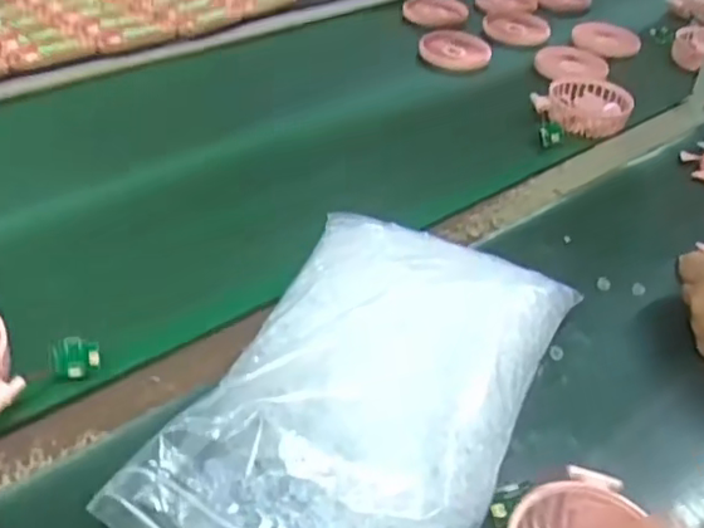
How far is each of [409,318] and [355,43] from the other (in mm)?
587

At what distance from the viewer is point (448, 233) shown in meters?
0.642

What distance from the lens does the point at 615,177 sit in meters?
0.734

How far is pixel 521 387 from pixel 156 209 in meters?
0.349

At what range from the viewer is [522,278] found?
520 mm

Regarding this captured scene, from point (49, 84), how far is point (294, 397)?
0.561 m

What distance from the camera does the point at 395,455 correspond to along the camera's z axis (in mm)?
421

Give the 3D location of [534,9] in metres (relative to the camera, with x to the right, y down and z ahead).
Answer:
(0.277, -0.385, 1.114)

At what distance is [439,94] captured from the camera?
2.837 ft

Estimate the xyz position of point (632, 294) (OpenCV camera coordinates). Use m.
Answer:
(0.230, 0.025, 0.604)

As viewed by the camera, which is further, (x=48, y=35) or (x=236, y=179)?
(x=48, y=35)

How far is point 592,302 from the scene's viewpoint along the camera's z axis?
1.933 ft

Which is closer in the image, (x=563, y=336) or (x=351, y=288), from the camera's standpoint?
(x=351, y=288)

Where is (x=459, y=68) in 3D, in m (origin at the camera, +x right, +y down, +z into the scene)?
(0.135, -0.245, 0.923)

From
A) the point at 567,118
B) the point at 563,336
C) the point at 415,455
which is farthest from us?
the point at 567,118

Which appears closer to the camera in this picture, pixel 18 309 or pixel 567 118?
pixel 18 309

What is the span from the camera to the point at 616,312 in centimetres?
58.5

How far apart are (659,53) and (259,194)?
708 mm

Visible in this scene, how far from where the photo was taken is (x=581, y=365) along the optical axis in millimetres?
531

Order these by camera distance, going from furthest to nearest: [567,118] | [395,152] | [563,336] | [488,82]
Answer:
1. [488,82]
2. [567,118]
3. [395,152]
4. [563,336]

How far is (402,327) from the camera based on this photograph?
460mm

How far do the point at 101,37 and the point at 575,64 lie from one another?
584 millimetres

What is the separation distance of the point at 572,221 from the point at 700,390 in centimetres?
19.9
